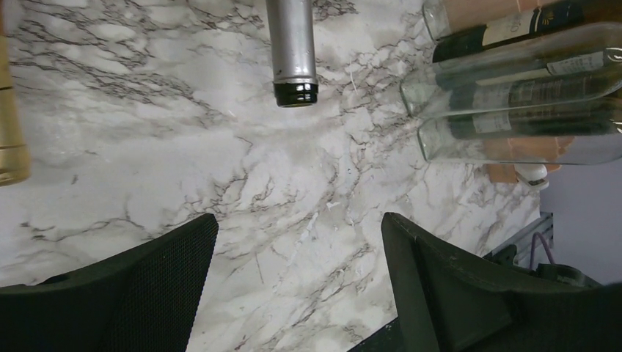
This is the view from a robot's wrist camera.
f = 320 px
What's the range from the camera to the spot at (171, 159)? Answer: 0.235 metres
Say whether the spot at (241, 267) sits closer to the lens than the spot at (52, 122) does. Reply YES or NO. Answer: NO
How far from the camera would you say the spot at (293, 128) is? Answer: 0.299 metres
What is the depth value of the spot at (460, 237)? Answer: 0.507 metres
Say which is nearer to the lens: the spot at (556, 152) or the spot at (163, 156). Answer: The spot at (163, 156)
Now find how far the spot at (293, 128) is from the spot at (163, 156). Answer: 0.117 metres
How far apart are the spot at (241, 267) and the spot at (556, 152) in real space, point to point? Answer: 0.386 metres
